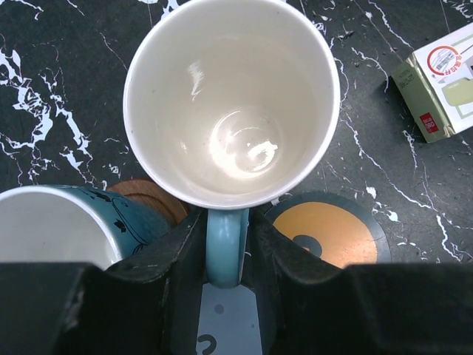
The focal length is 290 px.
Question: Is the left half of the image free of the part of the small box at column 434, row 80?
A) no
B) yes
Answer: B

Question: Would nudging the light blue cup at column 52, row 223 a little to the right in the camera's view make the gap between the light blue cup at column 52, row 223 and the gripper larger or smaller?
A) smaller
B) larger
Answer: A

